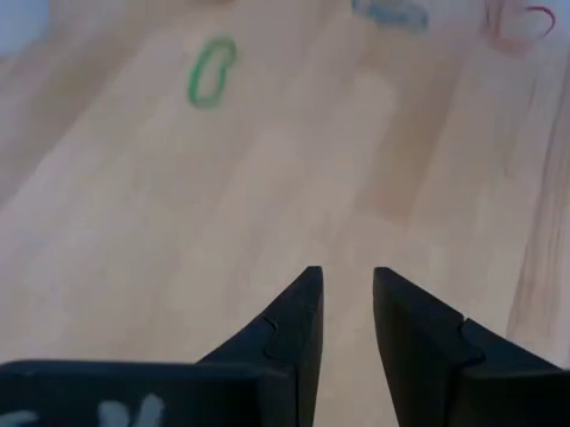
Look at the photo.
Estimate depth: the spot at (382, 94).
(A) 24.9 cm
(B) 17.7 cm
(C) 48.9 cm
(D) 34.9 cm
(D) 34.9 cm

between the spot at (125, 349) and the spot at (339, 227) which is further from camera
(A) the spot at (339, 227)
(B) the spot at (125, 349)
(A) the spot at (339, 227)

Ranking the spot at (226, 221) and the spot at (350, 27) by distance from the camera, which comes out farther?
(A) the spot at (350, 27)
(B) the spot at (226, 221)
(A) the spot at (350, 27)

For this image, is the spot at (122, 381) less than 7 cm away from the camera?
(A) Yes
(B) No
(A) Yes

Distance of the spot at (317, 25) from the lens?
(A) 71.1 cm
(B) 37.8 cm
(B) 37.8 cm

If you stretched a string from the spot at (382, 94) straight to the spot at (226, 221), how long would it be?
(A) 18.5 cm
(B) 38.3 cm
(A) 18.5 cm

